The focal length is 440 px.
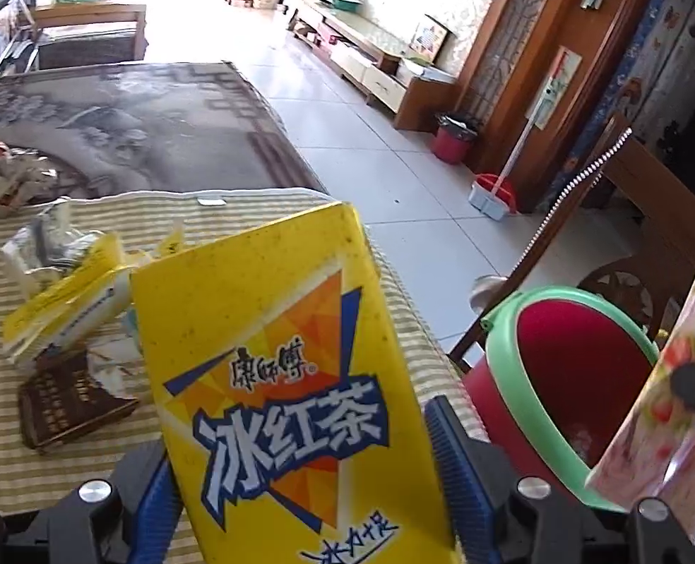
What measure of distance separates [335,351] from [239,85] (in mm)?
668

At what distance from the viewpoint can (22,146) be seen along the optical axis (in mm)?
389

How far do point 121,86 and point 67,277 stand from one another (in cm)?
44.6

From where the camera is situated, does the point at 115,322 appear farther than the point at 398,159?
No

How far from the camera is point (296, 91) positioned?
2.63 meters

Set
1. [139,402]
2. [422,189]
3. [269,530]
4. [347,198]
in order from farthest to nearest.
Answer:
[422,189]
[347,198]
[139,402]
[269,530]

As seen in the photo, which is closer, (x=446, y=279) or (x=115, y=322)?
(x=115, y=322)

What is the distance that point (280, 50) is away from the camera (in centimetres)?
318.8

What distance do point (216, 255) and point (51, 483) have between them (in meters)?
0.22

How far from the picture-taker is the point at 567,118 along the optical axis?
6.427 feet

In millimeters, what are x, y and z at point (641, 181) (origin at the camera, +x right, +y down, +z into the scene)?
(462, -159, 554)

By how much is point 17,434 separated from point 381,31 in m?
3.54

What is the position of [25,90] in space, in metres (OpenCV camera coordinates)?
(-0.482, -0.300, 0.478)

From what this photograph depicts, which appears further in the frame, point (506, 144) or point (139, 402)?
point (506, 144)

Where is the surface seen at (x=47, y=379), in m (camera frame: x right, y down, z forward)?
(-0.184, 0.060, 0.217)

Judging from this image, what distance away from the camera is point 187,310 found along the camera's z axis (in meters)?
0.09

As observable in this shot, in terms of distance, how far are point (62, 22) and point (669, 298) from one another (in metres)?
2.30

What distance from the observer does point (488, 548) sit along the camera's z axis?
65 millimetres

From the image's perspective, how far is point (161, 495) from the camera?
0.08 meters

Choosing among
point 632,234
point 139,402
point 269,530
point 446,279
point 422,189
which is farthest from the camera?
point 632,234

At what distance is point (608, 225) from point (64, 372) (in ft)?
11.00

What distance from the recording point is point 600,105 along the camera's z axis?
1950mm

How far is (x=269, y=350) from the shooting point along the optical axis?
87 millimetres
